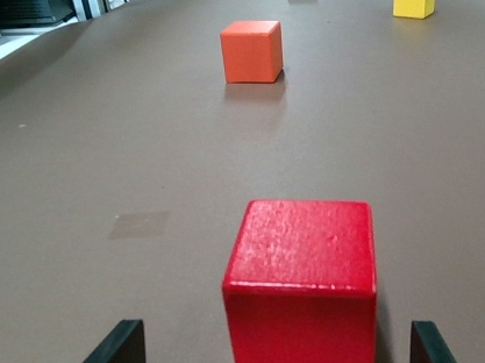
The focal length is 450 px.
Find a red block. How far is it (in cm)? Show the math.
Position in the image: (299, 280)
Edge pixels: (223, 294), (376, 294)
Span in the image = 376 - 223 = 153 px
Real span ≈ 4.9 cm
Distance from the camera = focal length · real span / span in the image = 450 · 4.9 / 153 = 14.4 cm
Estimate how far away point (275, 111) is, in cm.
38.4
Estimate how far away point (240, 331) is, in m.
0.151
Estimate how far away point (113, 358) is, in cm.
12.6
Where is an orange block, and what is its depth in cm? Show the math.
Position in the image: (250, 42)
Edge pixels: (251, 21), (251, 82)
Span in the image = 82 - 21 = 61 px
Real span ≈ 5.9 cm
Distance from the camera = focal length · real span / span in the image = 450 · 5.9 / 61 = 43.5 cm
